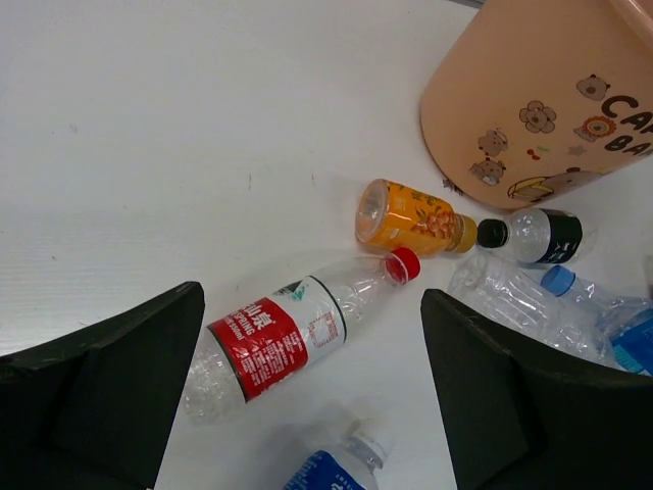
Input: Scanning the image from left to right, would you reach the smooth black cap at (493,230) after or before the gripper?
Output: after
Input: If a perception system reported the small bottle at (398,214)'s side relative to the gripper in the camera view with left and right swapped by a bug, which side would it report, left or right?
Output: left
